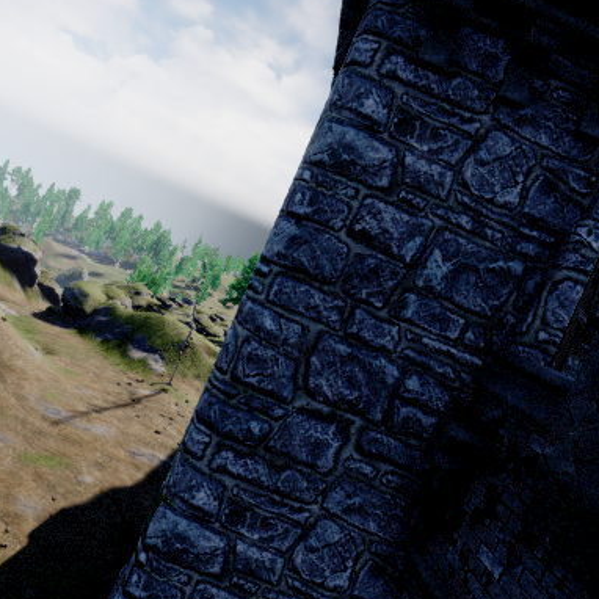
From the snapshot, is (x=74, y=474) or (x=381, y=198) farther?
(x=74, y=474)

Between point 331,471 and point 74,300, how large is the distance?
40.6 m

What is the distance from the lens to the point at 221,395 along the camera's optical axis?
601 centimetres

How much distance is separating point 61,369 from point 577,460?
98.5ft

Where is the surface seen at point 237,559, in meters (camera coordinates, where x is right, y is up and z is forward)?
(-0.71, -3.06, 6.12)

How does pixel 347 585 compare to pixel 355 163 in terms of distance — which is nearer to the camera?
pixel 355 163

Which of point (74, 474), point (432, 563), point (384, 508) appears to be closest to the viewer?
point (432, 563)

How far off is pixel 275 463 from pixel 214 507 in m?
0.89

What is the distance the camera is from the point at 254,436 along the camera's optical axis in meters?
5.98

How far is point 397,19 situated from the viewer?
5513 mm

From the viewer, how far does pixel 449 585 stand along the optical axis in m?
5.16

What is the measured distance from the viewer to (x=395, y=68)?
556cm

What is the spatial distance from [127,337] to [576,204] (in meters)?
36.4

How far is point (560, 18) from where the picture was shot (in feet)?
16.6

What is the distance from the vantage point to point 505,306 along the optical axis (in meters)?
5.76

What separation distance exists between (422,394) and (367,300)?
1.29 m

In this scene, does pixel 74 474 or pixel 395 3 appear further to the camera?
pixel 74 474

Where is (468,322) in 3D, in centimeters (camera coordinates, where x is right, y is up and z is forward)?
(199, -26, 579)

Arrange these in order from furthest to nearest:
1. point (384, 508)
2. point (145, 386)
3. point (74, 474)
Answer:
point (145, 386) → point (74, 474) → point (384, 508)

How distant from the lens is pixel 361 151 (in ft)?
18.6

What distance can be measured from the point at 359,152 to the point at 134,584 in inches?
228

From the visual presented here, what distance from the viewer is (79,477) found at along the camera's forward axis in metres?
18.9

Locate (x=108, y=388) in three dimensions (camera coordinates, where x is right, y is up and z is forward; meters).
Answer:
(-10.65, -4.94, 29.15)
